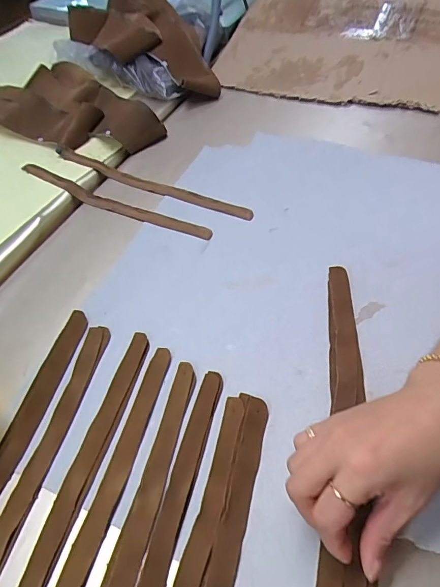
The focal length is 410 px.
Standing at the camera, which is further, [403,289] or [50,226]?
[50,226]

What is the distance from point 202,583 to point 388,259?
1.155 feet

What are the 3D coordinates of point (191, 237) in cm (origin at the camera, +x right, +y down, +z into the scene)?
(-3.5, -6.7, 49.4)

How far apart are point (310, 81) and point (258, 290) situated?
0.42m

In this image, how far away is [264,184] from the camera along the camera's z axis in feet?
1.75

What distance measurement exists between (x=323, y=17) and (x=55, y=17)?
607 millimetres

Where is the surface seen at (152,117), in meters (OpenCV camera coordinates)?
(-0.098, -0.255, 0.591)

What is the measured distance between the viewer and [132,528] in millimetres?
311

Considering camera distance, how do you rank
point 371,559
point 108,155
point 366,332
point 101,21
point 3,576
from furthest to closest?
point 101,21 > point 108,155 > point 366,332 > point 3,576 > point 371,559

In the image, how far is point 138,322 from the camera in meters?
0.42

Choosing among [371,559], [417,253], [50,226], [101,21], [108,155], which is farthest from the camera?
[101,21]

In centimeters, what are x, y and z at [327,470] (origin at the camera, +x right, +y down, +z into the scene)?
(7.0, 11.4, 26.3)

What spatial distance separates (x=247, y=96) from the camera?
2.220 feet

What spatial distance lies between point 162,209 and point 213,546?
1.242ft

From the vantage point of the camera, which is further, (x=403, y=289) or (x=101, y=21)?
(x=101, y=21)

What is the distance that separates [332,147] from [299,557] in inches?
19.64

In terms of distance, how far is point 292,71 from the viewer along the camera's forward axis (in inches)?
26.63

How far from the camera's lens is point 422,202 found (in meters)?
0.50

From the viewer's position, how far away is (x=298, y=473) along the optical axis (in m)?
0.28

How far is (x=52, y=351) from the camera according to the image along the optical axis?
16.27 inches

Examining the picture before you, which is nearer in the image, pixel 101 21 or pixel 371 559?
pixel 371 559

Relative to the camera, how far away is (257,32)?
29.83 inches

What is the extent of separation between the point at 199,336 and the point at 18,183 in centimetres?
38.0
